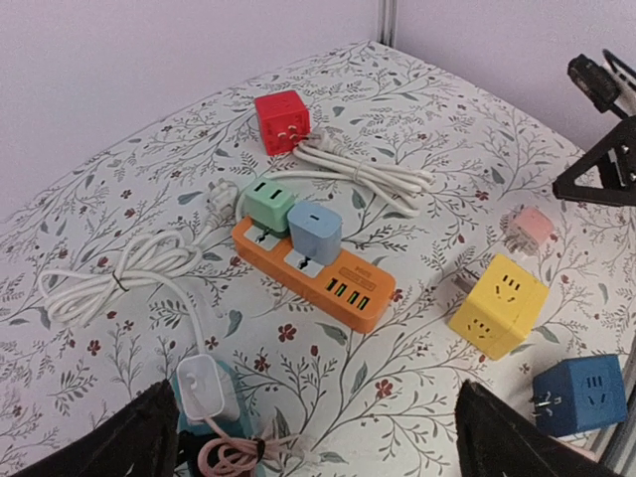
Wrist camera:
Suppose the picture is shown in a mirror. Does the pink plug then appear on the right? no
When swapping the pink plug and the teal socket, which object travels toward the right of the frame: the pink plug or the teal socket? the teal socket
